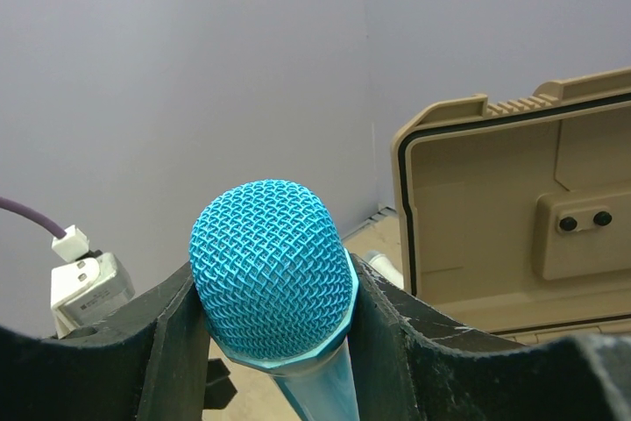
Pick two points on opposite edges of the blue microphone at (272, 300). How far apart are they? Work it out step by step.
True size ~ 4.2 cm
Opposite edges: (201, 301), (355, 300)
Apparent size = sqrt((355 - 201)**2 + (301 - 300)**2) = 154 px
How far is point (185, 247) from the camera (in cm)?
70.7
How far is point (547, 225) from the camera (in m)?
0.341
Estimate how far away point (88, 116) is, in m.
0.547
